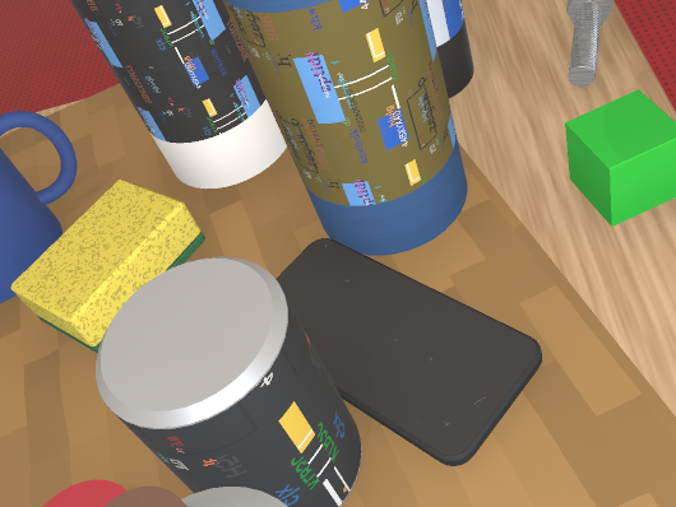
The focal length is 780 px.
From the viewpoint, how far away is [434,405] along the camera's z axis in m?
0.347

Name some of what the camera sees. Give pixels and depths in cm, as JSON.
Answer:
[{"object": "bolt", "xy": [588, 19], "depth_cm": 47.7}, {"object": "phone", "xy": [408, 350], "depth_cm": 37.0}, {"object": "can", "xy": [230, 387], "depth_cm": 25.8}]

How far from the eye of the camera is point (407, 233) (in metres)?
0.413

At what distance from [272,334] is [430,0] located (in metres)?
0.260

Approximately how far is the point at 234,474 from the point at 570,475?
0.453ft

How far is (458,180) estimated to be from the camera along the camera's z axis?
0.419 m

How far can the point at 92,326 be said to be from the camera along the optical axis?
0.425m

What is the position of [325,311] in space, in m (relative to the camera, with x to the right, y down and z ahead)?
(-0.006, 0.030, 0.400)

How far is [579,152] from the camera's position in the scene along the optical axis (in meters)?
0.391

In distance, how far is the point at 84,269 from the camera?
0.437 metres

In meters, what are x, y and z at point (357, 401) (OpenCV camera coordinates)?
(0.009, 0.069, 0.360)

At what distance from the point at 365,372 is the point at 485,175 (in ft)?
0.476

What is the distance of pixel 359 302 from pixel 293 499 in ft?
0.389

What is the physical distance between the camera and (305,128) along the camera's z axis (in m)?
0.366

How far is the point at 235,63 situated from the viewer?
1.486ft
